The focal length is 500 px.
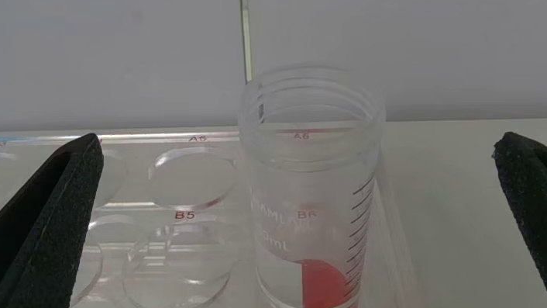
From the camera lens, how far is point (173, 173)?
10.45 inches

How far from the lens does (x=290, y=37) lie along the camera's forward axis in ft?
0.930

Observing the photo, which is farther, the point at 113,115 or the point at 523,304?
the point at 113,115

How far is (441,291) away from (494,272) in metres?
0.030

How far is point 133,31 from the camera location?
10.88 inches

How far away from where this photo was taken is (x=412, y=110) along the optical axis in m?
0.326

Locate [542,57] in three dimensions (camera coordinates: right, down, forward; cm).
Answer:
(16.1, -5.8, 30.3)

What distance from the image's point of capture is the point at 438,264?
0.243 meters

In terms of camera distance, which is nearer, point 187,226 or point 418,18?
point 187,226

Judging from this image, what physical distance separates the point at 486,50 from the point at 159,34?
7.49 inches

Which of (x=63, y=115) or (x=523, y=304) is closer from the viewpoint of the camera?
(x=523, y=304)

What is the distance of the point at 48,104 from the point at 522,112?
30.4 centimetres

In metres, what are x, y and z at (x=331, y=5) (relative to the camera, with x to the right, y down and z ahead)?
(0.031, -0.080, 0.273)

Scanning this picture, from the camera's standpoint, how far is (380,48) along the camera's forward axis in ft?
0.958

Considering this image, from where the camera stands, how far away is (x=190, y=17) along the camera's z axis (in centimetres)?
27.2

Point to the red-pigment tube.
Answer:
(313, 227)

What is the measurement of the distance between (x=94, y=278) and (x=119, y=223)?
30mm

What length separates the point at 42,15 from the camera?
268 mm
